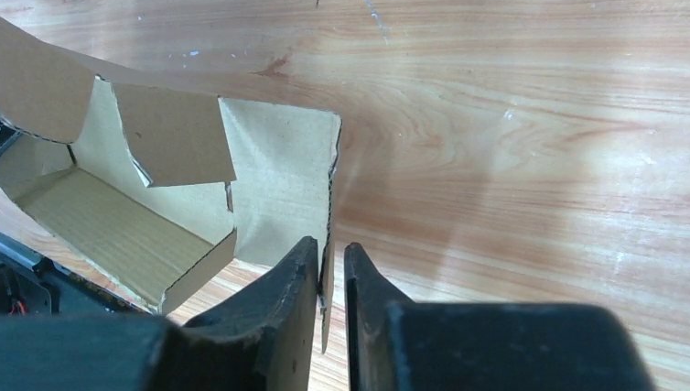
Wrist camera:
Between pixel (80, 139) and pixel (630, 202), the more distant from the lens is pixel (80, 139).
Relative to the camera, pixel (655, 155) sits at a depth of 0.151 m.
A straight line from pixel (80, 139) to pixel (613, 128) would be 0.318 m long.
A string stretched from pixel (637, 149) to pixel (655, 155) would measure 0.006 m.
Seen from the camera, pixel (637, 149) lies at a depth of 0.153 m.
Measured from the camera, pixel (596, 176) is 0.161 m away.
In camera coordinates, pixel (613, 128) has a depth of 0.157 m.
